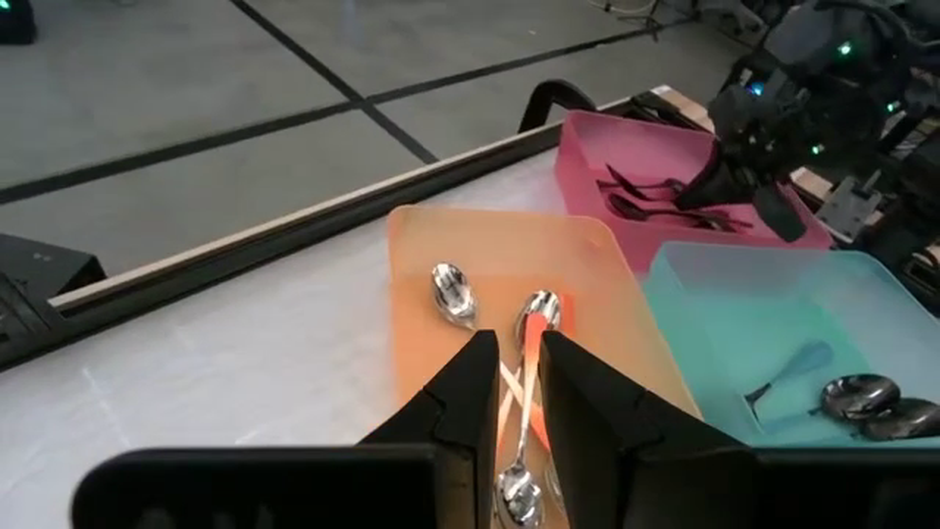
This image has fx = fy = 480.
<question>how should the end effector move to reach the shiny spoon @ x=526, y=504, relative to itself</question>
<answer>0.02 m to the right, 0.17 m down and 0.11 m forward.</answer>
